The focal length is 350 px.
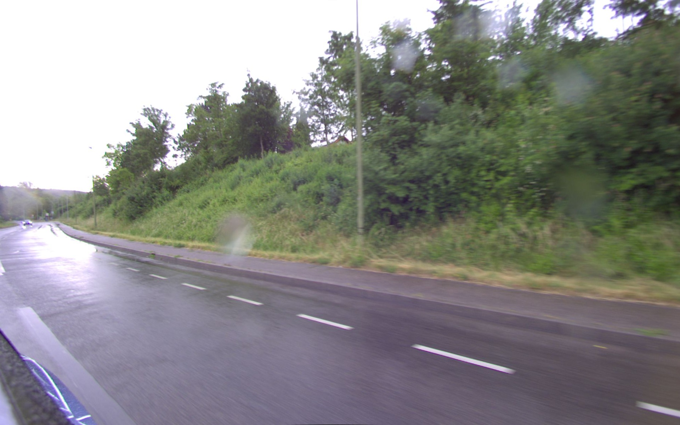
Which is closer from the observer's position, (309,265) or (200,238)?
(309,265)

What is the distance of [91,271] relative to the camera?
33.2 feet

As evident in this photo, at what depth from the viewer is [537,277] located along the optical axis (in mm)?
6500

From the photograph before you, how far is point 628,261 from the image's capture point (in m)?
6.32

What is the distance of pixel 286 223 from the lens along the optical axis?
1450 centimetres

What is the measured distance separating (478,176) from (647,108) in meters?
3.45

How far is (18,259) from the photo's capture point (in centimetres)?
1368

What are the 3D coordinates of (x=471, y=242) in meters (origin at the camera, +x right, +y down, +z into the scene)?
(3.27, 0.73, 8.43)

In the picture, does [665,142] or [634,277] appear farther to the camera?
[665,142]

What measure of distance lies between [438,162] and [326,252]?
13.9ft

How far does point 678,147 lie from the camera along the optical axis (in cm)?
631

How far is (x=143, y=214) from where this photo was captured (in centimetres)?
2832

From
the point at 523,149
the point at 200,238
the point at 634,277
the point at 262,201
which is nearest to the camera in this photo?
the point at 634,277

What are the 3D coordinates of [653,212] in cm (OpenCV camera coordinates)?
(617, 2, 684)

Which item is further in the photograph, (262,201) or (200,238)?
(262,201)

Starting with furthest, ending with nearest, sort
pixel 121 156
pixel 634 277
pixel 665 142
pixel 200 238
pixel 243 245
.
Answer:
pixel 121 156, pixel 200 238, pixel 243 245, pixel 665 142, pixel 634 277

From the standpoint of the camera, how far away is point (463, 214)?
9.58 metres

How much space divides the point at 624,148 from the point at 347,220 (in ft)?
24.3

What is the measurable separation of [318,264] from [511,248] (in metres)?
4.71

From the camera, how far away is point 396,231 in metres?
10.6

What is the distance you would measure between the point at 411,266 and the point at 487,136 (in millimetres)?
3977

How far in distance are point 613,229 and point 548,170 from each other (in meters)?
1.69

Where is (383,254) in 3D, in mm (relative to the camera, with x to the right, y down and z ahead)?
(1349, 1161, 9714)
